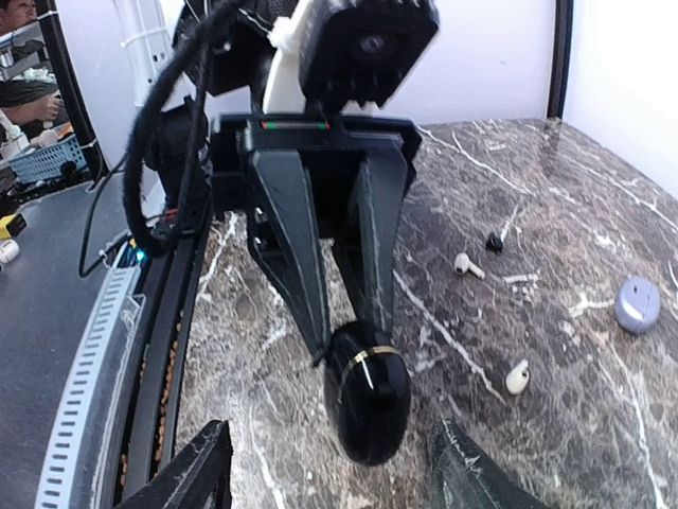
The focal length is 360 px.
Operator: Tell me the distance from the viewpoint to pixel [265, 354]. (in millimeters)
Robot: 286
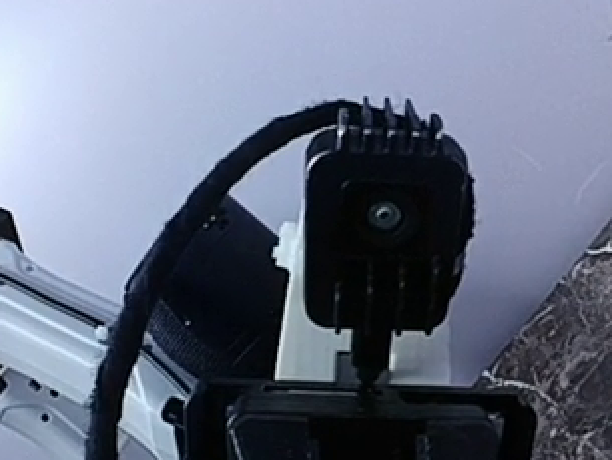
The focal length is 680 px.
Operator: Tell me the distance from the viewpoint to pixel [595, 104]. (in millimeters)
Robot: 698
